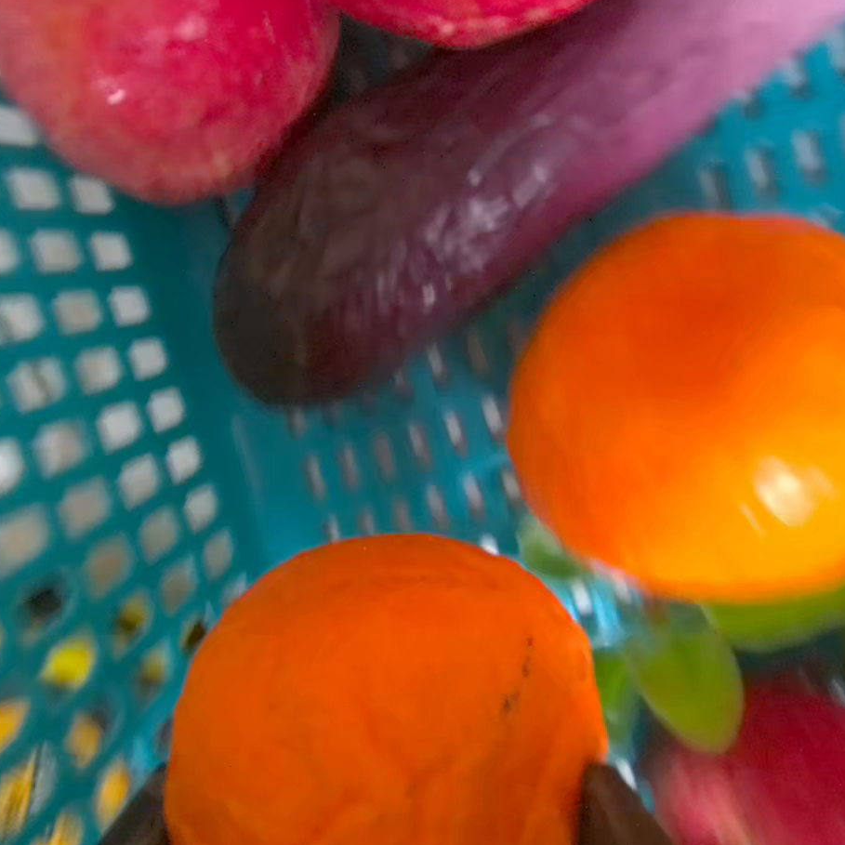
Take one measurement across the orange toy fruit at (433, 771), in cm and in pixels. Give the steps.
Actual size: about 5.0 cm
Edges: (168, 771), (585, 771)
Size in the image = 585 - 168 = 417 px
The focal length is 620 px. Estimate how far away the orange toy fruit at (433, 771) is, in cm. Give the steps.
Distance = focal length * actual size / size in the image = 620 * 5.0 / 417 = 7.4 cm
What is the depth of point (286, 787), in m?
0.067
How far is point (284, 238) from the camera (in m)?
0.103
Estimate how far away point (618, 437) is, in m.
0.086
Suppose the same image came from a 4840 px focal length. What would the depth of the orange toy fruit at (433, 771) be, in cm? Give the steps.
Distance = focal length * actual size / size in the image = 4840 * 5.0 / 417 = 58.0 cm
